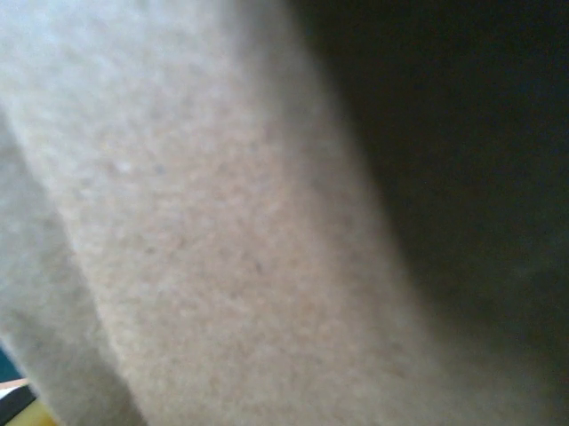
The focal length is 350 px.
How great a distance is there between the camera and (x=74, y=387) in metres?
0.043
